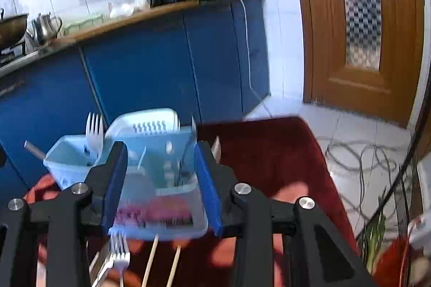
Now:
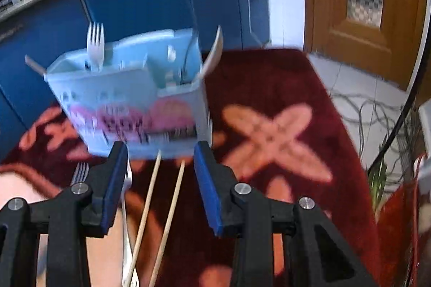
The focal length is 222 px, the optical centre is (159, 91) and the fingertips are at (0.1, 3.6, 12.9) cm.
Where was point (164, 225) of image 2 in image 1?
out of view
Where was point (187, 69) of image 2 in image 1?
[186, 161]
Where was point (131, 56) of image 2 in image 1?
[130, 146]
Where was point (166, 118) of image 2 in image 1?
[163, 211]
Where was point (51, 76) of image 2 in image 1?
[50, 163]
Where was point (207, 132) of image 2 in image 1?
[203, 220]
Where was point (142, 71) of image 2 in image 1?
[140, 175]
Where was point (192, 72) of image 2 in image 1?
[190, 168]
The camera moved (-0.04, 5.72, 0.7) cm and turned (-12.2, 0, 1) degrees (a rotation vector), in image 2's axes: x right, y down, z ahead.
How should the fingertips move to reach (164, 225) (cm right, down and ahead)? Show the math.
Same point in image 1: out of view, so can't triangulate
Depth: about 20.0 cm
Right of the camera: about 0.5 cm
Down from the camera: about 14.0 cm
Offset = (right, down, depth) - fingertips = (0.5, 14.0, 20.0) - (0.1, 3.6, 12.9) = (0.4, 10.4, 7.1) cm
Between the fingers? no
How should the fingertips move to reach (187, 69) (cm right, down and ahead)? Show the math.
Same point in image 1: (186, 161)
Lens distortion: too large to triangulate
Depth: about 27.1 cm
Right of the camera = (x - centre x) * depth / focal length = (187 - 159) * 27.1 / 222 = 3.4 cm
Down from the camera = (y - centre y) * depth / focal length = (69 - 91) * 27.1 / 222 = -2.7 cm
Offset = (right, down, depth) - fingertips = (3.4, -2.7, 27.1) - (0.1, 3.6, 12.9) = (3.3, -6.3, 14.2) cm
Between the fingers? no
